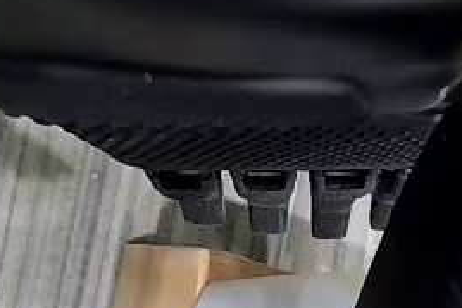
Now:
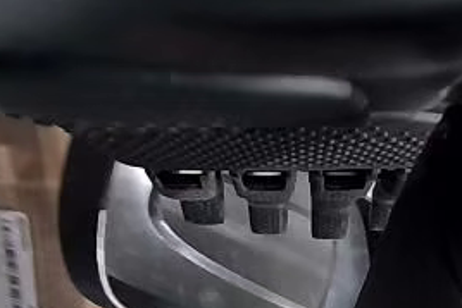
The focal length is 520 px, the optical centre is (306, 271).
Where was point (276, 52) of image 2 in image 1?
on the gripper
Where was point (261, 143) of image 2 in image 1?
on the gripper
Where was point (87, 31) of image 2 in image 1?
on the gripper
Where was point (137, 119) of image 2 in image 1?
on the gripper
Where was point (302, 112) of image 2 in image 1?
on the gripper
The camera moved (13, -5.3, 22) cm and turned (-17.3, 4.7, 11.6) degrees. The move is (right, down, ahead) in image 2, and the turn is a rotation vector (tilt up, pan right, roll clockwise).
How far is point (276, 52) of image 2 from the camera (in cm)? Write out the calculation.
Match in image 1: it moves with the camera, so can't triangulate
Depth: about 5.7 cm
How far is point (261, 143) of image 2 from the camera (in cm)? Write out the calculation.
Match in image 1: it moves with the camera, so can't triangulate
Depth: about 8.9 cm
